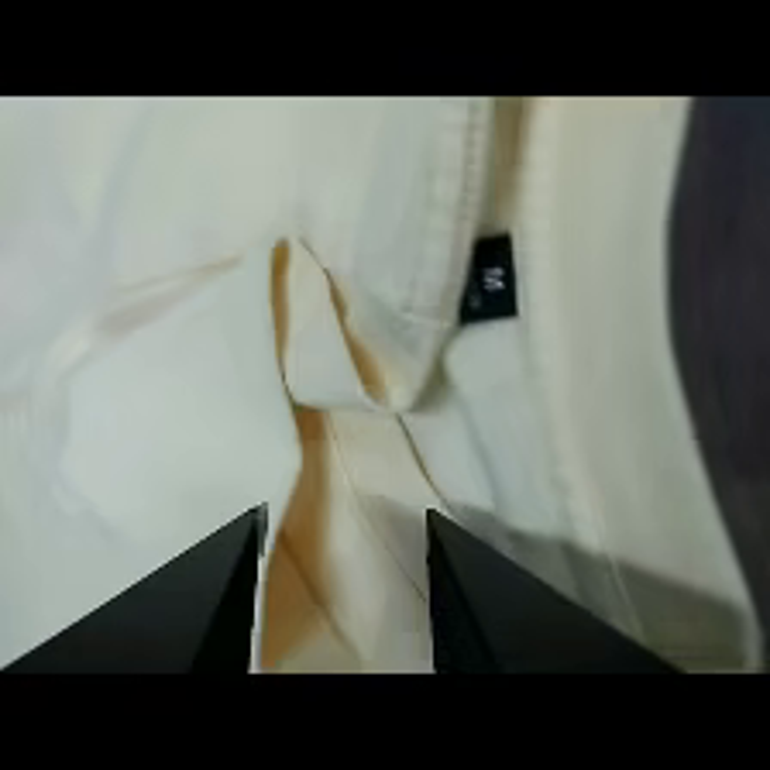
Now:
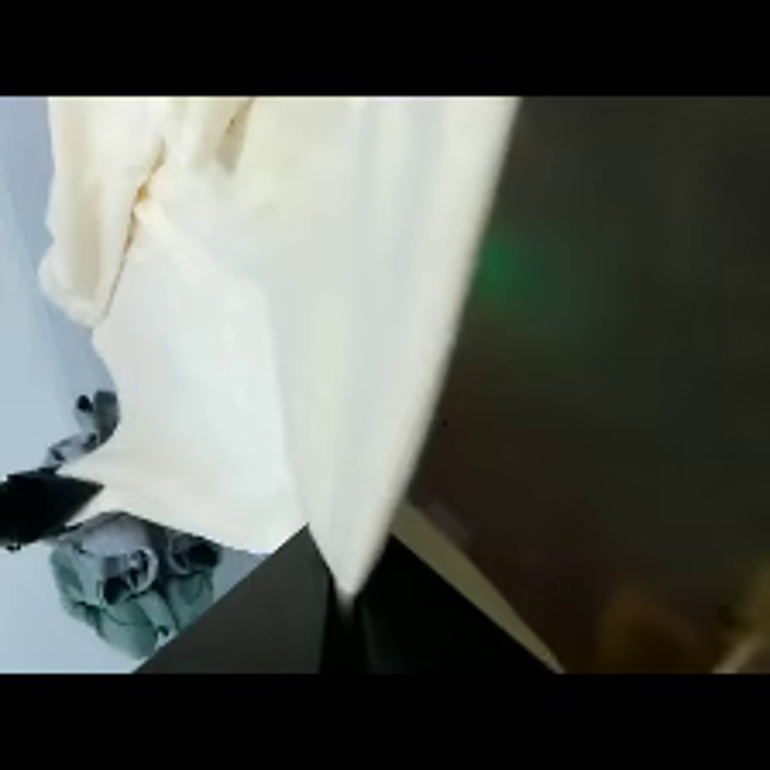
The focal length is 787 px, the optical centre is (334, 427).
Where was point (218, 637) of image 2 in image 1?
on the gripper
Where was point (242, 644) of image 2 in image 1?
on the gripper
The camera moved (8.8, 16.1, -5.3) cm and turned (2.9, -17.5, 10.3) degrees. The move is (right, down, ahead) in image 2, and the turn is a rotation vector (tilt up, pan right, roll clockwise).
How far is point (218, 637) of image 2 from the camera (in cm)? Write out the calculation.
Same point in image 1: it moves with the camera, so can't triangulate
Estimated depth ≈ 13.3 cm
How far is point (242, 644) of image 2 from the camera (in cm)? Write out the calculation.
Same point in image 1: it moves with the camera, so can't triangulate
Estimated depth ≈ 13.1 cm
